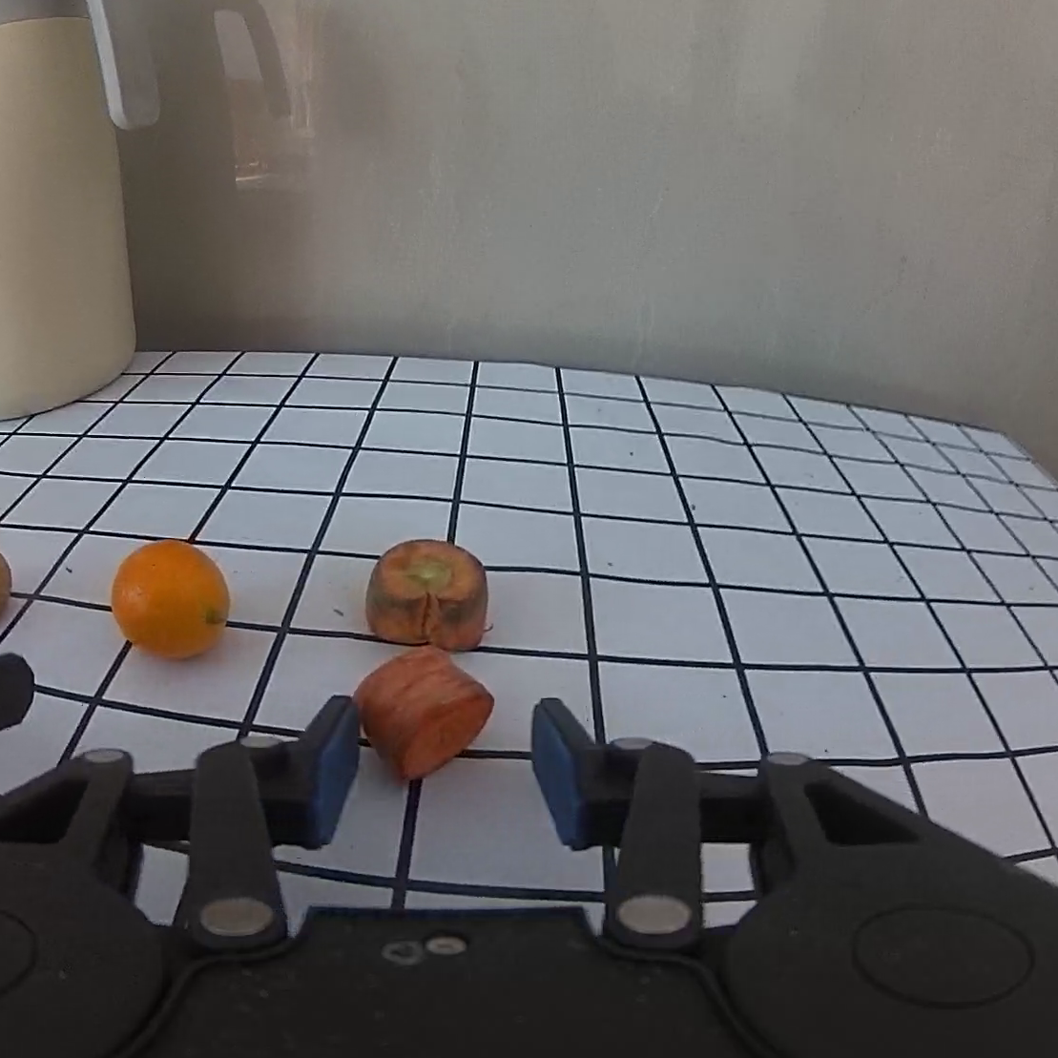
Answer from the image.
Input: Going by the photo, to move the cream thermos jug seen at (17, 182) to where the orange carrot chunk seen at (423, 709) is, would you go right or left?
Output: right
Input: To head to the cream thermos jug seen at (17, 182), should the orange carrot chunk seen at (423, 709) move down or up in the image?
Output: up
Input: The gripper's maximum opening is 1.1 centimetres. Is the orange carrot chunk seen at (423, 709) too wide to go between the fingers? (yes/no)
Output: yes
Input: Thinking about the orange carrot chunk seen at (423, 709), would the cream thermos jug seen at (17, 182) need to go farther away from the camera or closer to the camera to end up in the same spot?
Output: closer
